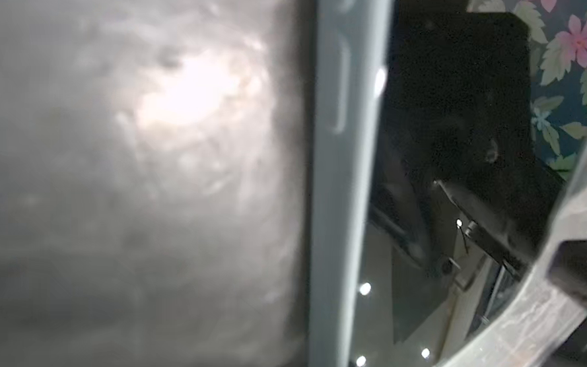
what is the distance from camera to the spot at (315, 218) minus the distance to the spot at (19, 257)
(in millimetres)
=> About 23 millimetres
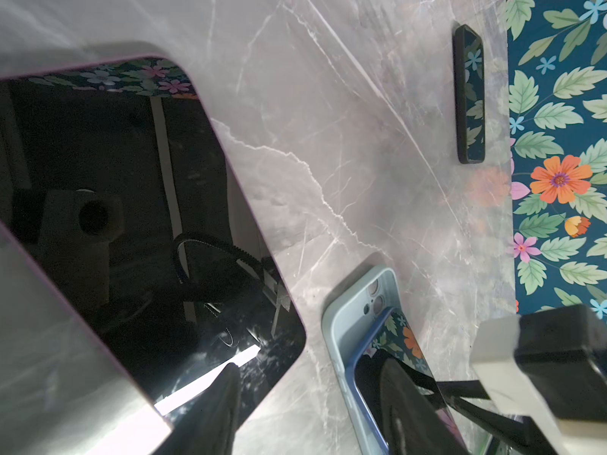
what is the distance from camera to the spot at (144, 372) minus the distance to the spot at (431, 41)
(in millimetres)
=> About -168 millimetres
